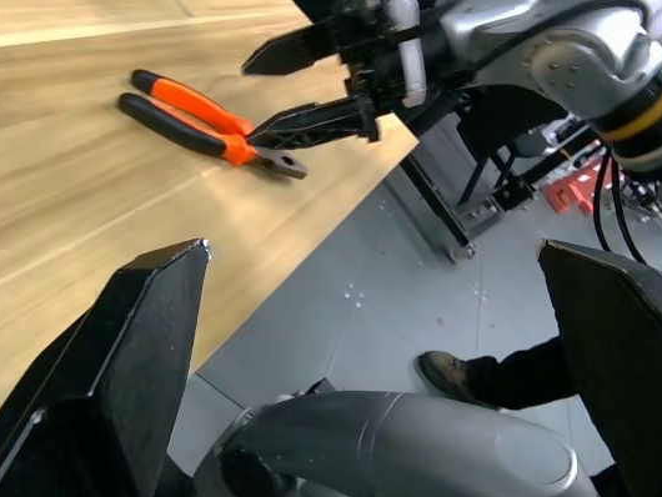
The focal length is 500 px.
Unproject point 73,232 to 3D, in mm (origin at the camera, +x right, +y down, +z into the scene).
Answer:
(-137, -8, 261)

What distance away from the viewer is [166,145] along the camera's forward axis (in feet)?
1.118

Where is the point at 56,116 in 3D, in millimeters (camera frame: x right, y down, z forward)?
(-169, -82, 299)

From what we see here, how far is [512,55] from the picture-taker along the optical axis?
0.969 ft

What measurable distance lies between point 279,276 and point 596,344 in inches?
10.39

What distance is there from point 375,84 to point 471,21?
0.068 meters

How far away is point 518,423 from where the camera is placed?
0.391 meters

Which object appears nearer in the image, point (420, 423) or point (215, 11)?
point (420, 423)

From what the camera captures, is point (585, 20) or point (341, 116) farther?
point (341, 116)

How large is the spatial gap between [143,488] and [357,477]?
0.413 metres

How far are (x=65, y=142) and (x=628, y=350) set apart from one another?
1.013ft

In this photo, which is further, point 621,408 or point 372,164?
point 372,164

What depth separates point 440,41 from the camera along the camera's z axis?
0.300 metres

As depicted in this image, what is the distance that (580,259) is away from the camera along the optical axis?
91 mm

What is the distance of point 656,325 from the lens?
7.0 cm

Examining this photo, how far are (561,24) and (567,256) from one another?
236mm

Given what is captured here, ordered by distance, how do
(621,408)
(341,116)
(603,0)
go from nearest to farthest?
(621,408), (603,0), (341,116)

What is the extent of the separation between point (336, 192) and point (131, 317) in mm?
368

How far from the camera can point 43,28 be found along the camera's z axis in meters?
0.337

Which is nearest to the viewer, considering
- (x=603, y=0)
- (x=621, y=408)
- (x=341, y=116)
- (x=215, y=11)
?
(x=621, y=408)

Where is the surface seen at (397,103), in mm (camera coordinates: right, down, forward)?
(45, -98, 325)

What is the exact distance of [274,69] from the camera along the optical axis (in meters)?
0.356

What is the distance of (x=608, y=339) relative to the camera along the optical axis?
8.1 cm
